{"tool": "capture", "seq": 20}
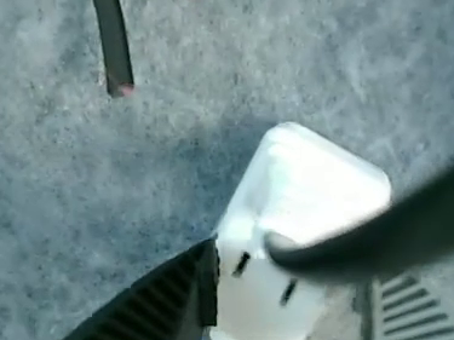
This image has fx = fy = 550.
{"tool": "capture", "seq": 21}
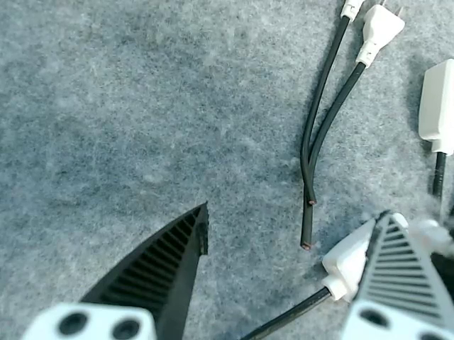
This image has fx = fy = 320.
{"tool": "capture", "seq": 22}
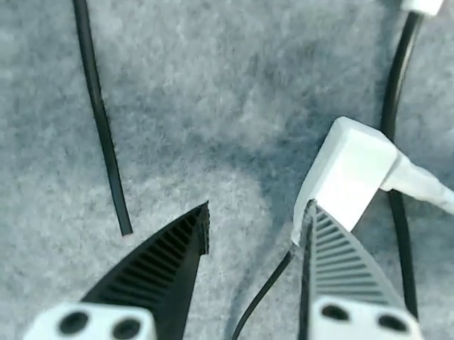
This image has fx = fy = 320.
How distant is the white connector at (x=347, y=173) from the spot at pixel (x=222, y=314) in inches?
4.2
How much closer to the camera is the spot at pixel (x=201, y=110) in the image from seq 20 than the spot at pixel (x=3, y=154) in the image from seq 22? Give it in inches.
2.2
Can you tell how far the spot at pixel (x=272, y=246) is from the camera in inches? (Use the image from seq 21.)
9.5
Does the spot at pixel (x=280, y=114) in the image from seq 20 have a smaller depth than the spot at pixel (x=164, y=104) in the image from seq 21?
Yes.
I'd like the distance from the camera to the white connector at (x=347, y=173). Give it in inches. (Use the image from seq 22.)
5.7
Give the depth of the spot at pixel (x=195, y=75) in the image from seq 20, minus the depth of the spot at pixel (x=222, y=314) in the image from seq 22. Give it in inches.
-2.0
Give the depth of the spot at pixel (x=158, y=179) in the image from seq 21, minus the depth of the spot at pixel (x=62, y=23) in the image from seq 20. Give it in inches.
3.8
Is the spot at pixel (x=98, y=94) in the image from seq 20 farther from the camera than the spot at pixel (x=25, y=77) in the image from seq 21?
No.
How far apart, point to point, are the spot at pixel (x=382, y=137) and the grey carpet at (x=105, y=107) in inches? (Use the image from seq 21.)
8.8
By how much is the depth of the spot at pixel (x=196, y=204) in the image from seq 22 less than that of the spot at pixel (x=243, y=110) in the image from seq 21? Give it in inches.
3.0
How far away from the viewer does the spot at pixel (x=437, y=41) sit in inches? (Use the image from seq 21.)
11.1
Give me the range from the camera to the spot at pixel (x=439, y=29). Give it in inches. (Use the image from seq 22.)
5.4
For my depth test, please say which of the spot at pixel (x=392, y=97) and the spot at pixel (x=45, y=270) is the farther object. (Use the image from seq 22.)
spot at pixel (x=45, y=270)
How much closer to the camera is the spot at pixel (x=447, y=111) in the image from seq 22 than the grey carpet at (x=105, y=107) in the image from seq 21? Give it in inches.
4.3
